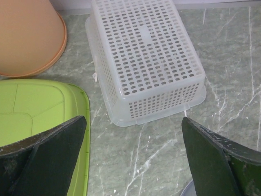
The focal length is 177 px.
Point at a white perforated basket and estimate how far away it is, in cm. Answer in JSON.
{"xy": [147, 57], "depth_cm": 38.3}
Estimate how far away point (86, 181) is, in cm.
39.6
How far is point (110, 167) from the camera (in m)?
0.410
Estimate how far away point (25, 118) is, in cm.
35.5
